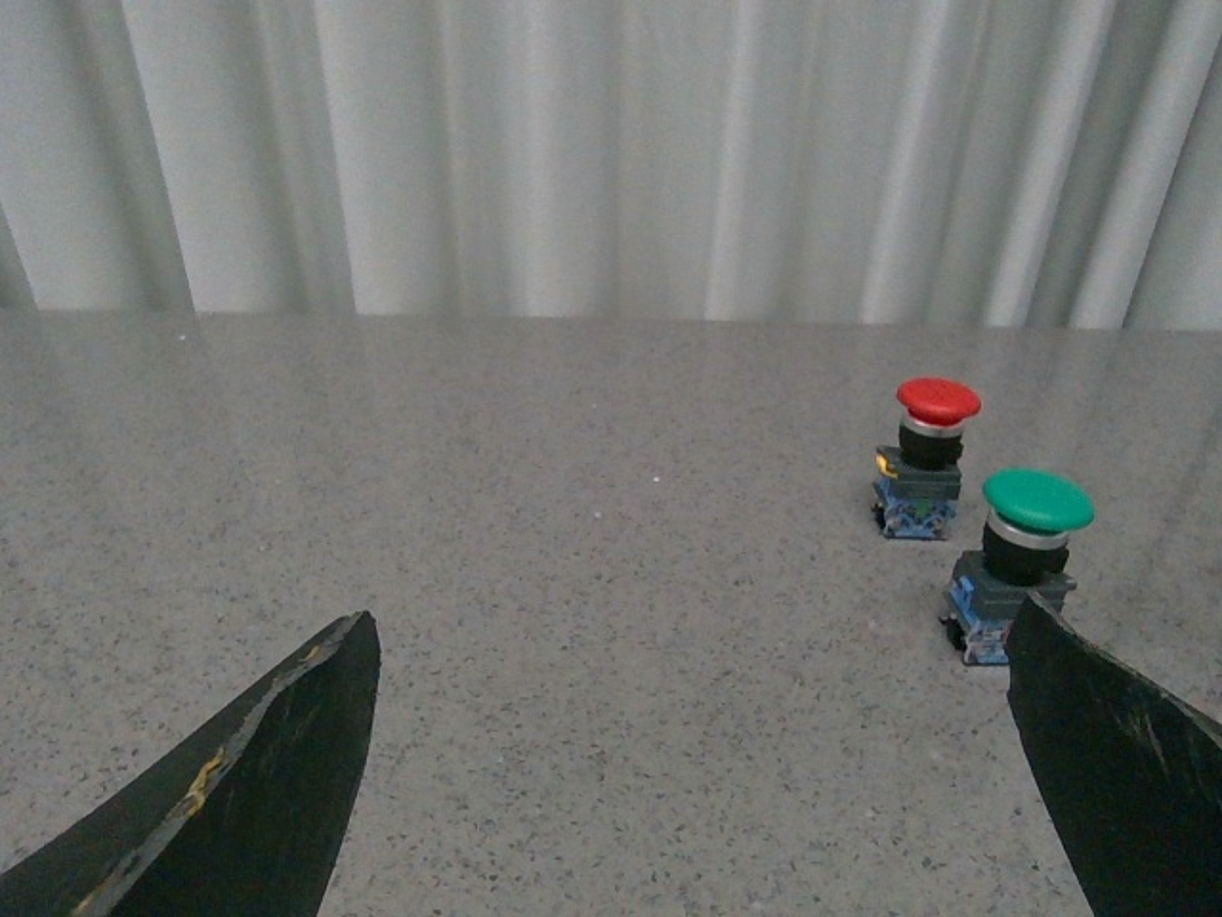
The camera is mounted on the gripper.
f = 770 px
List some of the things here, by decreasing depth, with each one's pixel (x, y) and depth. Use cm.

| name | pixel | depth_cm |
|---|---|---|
| red push button | [944, 402] | 35.7 |
| green push button | [1028, 499] | 28.4 |

